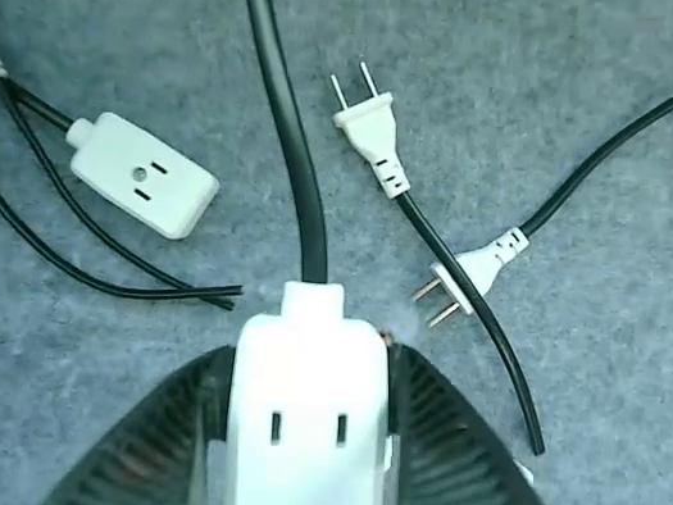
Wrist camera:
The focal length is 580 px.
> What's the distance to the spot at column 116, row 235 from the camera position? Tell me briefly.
Approximately 23.7 centimeters.
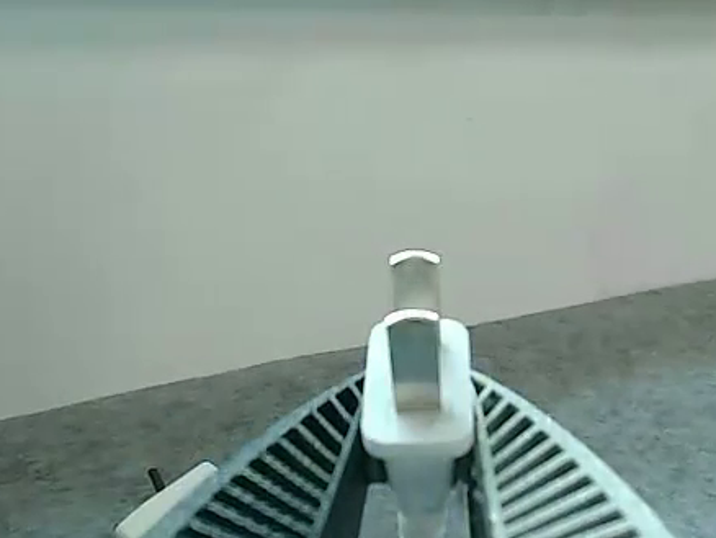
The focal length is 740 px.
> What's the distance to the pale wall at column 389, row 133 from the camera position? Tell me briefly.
Approximately 50.3 centimeters.
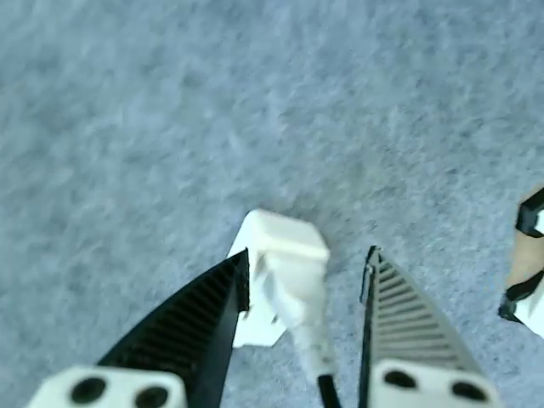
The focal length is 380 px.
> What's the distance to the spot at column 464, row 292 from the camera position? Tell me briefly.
Approximately 19.5 centimeters.
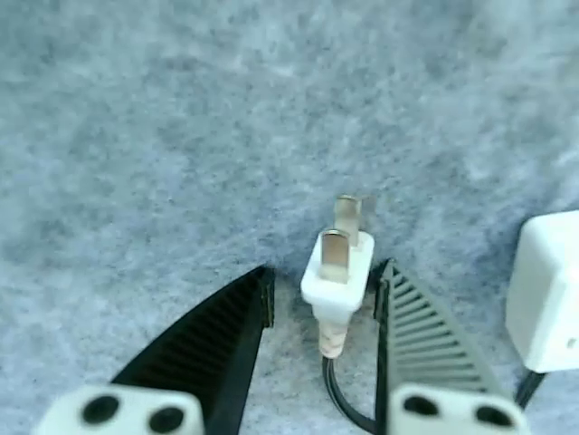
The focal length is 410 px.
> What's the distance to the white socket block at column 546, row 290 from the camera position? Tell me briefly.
Approximately 11.5 centimeters.
